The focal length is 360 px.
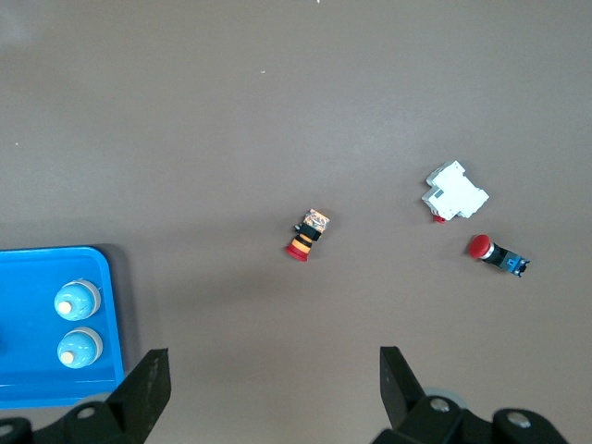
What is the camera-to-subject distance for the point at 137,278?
584 mm

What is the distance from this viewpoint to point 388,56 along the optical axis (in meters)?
0.523

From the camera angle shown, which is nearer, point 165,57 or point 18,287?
point 165,57

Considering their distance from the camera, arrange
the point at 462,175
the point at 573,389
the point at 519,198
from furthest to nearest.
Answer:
the point at 573,389, the point at 519,198, the point at 462,175

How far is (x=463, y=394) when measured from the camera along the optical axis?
588 millimetres

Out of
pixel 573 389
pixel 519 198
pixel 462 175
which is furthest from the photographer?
pixel 573 389

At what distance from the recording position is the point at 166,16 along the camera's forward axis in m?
0.528

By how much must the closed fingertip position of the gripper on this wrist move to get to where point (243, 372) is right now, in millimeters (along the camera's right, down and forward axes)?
(-80, 190, 435)

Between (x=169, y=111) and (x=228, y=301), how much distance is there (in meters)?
0.311

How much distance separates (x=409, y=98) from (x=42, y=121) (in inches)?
22.37

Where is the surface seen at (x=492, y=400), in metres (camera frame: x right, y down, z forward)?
(0.323, 0.295, 0.588)

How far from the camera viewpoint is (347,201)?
554 millimetres

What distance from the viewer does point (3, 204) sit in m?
0.577

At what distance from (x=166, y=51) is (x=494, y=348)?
2.278 feet

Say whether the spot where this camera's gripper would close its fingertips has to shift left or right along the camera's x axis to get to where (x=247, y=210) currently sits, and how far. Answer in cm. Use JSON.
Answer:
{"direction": "left", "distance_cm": 6.8}

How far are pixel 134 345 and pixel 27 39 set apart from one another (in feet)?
1.670

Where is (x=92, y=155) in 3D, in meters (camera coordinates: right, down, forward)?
(-0.325, -0.107, 0.560)

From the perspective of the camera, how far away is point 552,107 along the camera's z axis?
0.523 m

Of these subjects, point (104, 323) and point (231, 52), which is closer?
point (231, 52)

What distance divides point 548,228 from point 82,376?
2.625 feet

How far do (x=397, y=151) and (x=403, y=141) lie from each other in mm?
17

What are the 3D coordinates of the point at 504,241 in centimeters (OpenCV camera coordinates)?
(32.1, 2.9, 55.2)

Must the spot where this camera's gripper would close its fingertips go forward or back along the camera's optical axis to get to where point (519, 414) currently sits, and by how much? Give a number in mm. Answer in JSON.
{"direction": "back", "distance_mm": 68}

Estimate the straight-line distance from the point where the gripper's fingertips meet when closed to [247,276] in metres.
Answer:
0.418

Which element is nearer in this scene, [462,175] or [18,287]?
[462,175]

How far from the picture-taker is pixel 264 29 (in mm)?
525

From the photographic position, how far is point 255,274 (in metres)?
0.575
